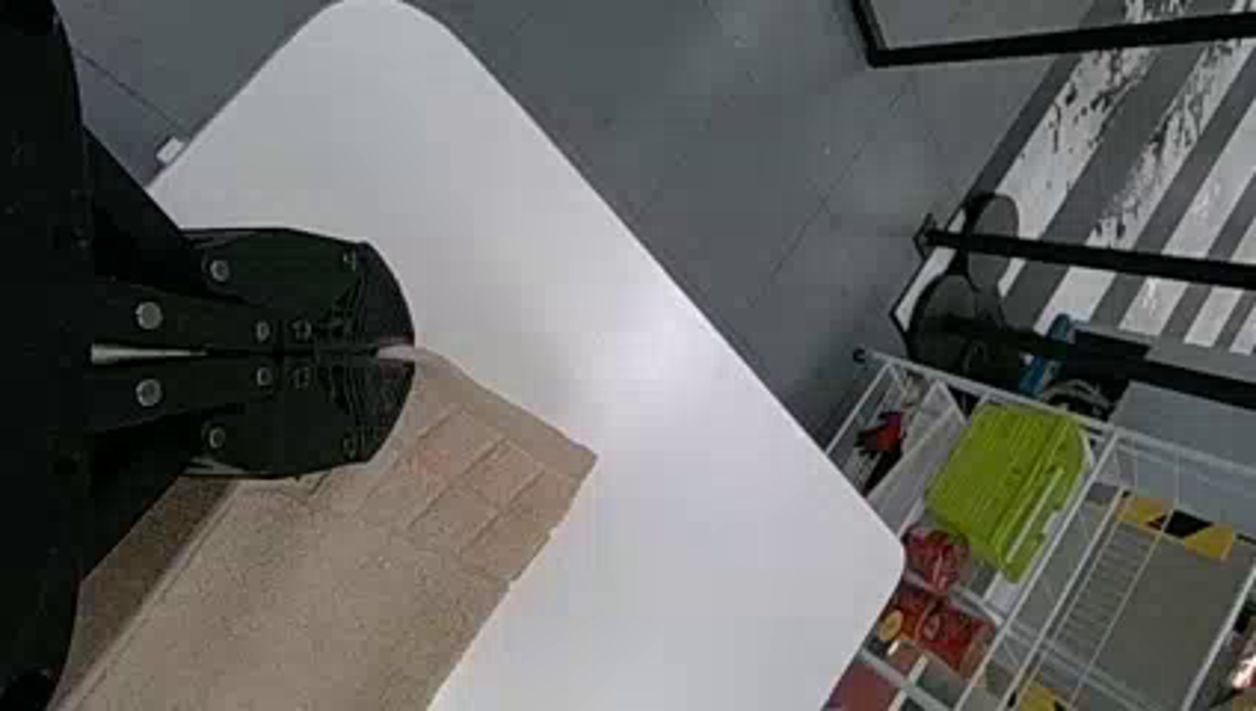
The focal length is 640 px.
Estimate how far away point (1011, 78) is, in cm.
192.7
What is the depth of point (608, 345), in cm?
31.8
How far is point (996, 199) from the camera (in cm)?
198.3
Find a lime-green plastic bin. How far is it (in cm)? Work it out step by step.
Pixel: (1008, 478)
Endpoints: (970, 545), (1047, 412)
Size in the image = √((1047 − 970)² + (545 − 412)²) = 154 px
Real size ≈ 34.5 cm
Distance = focal length × real size ÷ size in the image = 640 × 34.5 ÷ 154 = 143.4 cm
